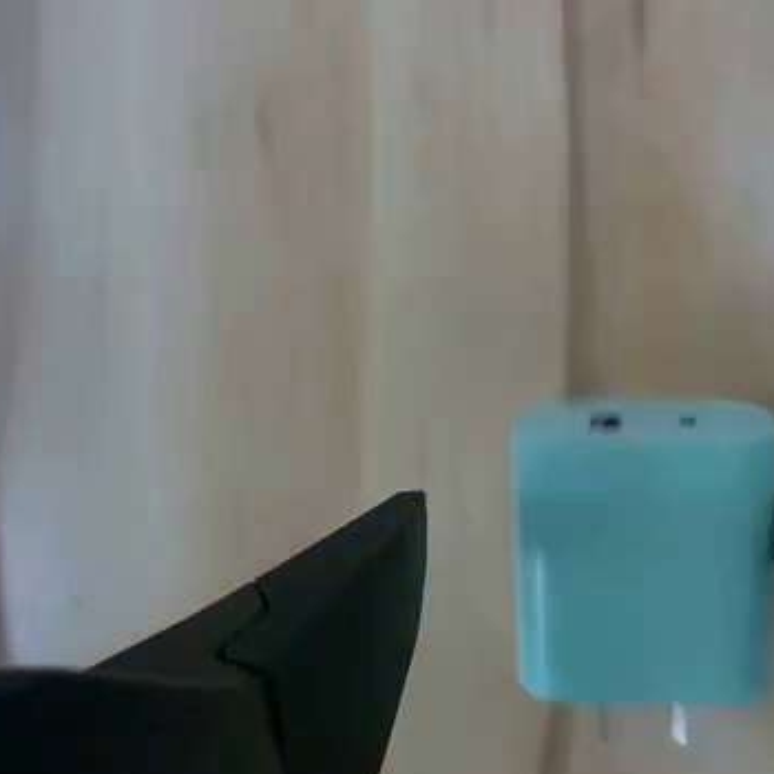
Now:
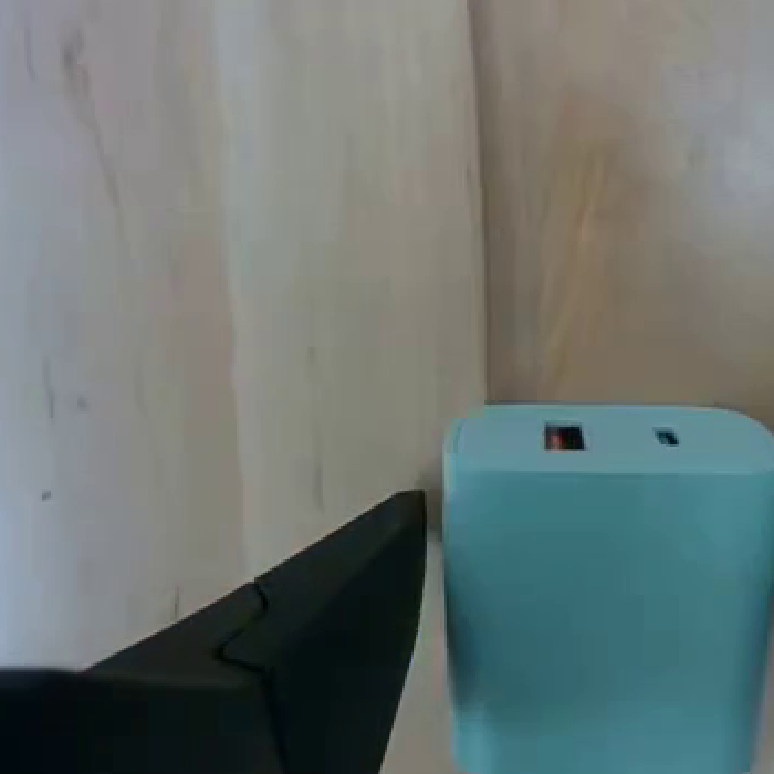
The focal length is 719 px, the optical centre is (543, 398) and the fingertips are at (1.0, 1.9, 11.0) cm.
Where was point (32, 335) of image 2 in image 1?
[209, 348]
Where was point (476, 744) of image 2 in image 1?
[540, 669]
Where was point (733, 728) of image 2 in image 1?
[742, 661]
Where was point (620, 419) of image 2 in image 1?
[659, 409]
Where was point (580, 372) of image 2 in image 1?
[643, 377]
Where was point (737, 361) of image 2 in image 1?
[772, 372]
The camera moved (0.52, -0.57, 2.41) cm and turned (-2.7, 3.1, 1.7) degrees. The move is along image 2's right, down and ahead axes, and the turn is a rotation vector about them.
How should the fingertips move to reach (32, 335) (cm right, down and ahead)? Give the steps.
In image 1: (209, 348)
Lens distortion: small
Without the rotation = (209, 348) rotated by (2.7, -3.1, -1.7) degrees = (157, 323)
Shift in x = 157 - 32 = 125 px
Pixels from centre = 157 - 543 = -386 px
Depth = (focal length * move right - pixels from centre * move ahead) / shift = (719 * 0.52 - (-386) * 2.41) / 125 = (373.88 - (-930.26)) / 125 = 1304.14 / 125 = 10.4 cm
Right of the camera = (x - centre x) * depth / focal length = (32 - 543) * 10.4 / 719 = -7.4 cm
Down from the camera = (y - centre y) * depth / focal length = (335 - 398) * 10.4 / 719 = -0.9 cm
Offset = (right, down, depth) - fingertips = (-7.4, -0.9, 10.4) - (1.0, 1.9, 11.0) = (-8.4, -2.8, -0.6) cm
Between the fingers? no
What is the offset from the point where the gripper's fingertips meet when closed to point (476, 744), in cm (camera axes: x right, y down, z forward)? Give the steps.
In image 1: (540, 669)
Lens distortion: small
Without the rotation = (540, 669) rotated by (2.7, -3.1, -1.7) degrees = (509, 632)
Shift in y = 632 - 744 = -112 px
Pixels from centre = 632 - 398 = 234 px
Depth = (focal length * move down - pixels from centre * move ahead) / shift = (719 * (-0.57) - 234 * 2.41) / (-112) = (-409.83 - 563.94) / (-112) = -973.77 / (-112) = 8.7 cm
Right of the camera = (x - centre x) * depth / focal length = (476 - 543) * 8.7 / 719 = -0.8 cm
Down from the camera = (y - centre y) * depth / focal length = (744 - 398) * 8.7 / 719 = 4.2 cm
Offset = (right, down, depth) - fingertips = (-0.8, 4.2, 8.7) - (1.0, 1.9, 11.0) = (-1.8, 2.3, -2.3) cm
Between the fingers? maybe
